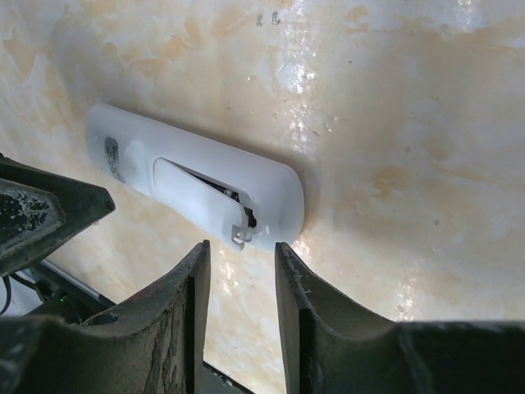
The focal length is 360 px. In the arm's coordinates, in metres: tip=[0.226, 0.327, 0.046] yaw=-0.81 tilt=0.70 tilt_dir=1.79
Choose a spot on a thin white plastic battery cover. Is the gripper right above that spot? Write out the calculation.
Thin white plastic battery cover: at (230, 189)
Going straight down, the gripper lands at: (256, 236)
Error right in the picture ≈ -0.015 m
Error up in the picture ≈ 0.019 m
Picture right, in the arm's axes = (cos(yaw), sin(yaw)) = (cos(-0.81), sin(-0.81)) = (0.689, -0.724)
Picture up, in the arm's axes = (-sin(yaw), cos(yaw)) = (0.724, 0.689)
Move = error right * picture right + error up * picture up = -0.015 * (0.689, -0.724) + 0.019 * (0.724, 0.689) = (0.003, 0.024) m
New position = tip + move = (0.226, 0.327) + (0.003, 0.024) = (0.229, 0.351) m
Length of the move = sqrt(0.003^2 + 0.024^2) = 0.024 m
Lined up (within 0.02 m)? 0.024 >= 0.02, so no
